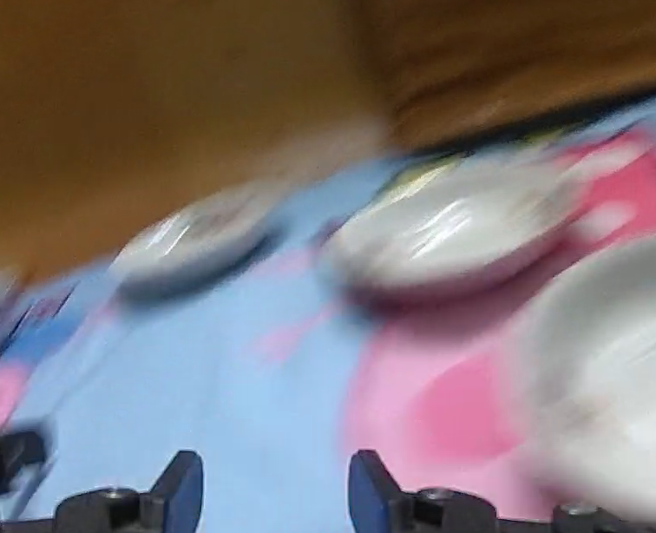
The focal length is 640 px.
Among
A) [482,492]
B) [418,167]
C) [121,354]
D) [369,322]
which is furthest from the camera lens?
[418,167]

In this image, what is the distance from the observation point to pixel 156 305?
361mm

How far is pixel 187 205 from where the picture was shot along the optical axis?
533 millimetres

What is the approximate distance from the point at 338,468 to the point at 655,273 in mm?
116

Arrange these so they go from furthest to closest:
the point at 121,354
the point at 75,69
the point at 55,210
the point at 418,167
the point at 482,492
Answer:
the point at 55,210, the point at 75,69, the point at 418,167, the point at 121,354, the point at 482,492

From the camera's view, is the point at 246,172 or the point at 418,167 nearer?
the point at 418,167

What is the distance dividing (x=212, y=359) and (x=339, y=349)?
6.5cm

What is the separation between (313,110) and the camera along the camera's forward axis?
20.78 inches

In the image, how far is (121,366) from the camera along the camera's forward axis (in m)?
0.307

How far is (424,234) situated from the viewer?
31.3 centimetres

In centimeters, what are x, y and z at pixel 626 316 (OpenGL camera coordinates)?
(9.1, -1.4, -18.2)

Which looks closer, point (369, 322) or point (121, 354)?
point (369, 322)

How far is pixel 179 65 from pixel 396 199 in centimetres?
27.3

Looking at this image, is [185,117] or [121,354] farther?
[185,117]

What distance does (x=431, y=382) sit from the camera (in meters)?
0.211

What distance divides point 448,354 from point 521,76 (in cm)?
33.6

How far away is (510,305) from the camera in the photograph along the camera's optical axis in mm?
235

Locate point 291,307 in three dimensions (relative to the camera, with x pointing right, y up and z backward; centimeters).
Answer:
(-1.7, -1.9, -29.9)

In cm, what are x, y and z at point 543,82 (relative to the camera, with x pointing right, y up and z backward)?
(16.6, 14.2, -46.3)

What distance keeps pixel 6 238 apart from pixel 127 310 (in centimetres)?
25.6

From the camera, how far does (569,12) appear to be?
1.562 ft

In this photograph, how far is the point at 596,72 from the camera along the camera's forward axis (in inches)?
17.68
